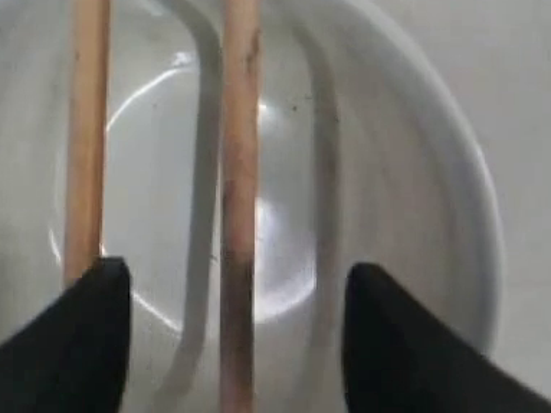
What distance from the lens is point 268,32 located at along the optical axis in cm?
16.6

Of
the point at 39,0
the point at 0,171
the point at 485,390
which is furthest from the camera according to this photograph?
the point at 0,171

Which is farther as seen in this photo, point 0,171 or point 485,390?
point 0,171

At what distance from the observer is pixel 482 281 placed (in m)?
0.128

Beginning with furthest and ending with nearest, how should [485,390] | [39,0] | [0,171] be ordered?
[0,171], [39,0], [485,390]

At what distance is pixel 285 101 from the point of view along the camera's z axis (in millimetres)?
175

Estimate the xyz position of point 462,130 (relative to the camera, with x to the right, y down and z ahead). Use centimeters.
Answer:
(3.1, -1.3, 12.0)

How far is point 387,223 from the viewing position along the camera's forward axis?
0.176 metres

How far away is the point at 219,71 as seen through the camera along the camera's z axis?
174 mm

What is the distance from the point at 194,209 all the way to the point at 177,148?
0.016 metres

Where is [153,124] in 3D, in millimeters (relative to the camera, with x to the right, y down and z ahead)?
(-32, -21, 181)

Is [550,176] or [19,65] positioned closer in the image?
[19,65]

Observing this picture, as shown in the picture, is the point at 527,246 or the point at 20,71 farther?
the point at 527,246

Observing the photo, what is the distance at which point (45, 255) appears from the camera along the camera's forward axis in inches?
7.18

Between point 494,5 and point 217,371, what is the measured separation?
0.113 m

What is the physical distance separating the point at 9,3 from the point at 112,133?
0.054 meters

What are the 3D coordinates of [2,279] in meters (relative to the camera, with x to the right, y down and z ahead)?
(-0.066, 0.018, 0.171)

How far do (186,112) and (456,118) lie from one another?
0.080 m

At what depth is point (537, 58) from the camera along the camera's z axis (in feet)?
0.551

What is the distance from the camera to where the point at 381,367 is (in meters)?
0.100

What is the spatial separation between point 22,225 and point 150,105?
44mm

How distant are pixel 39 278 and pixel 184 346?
0.041m

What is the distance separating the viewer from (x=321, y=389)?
0.594 ft
